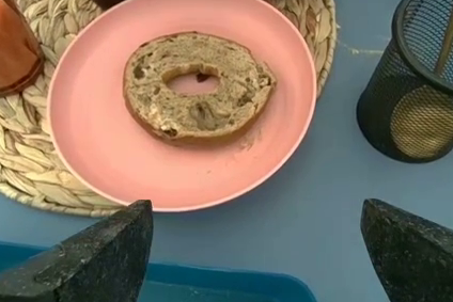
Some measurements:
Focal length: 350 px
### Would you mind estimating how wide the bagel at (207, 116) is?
Close to 11.3 centimeters.

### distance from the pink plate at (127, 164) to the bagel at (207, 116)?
Just about 6.9 centimeters.

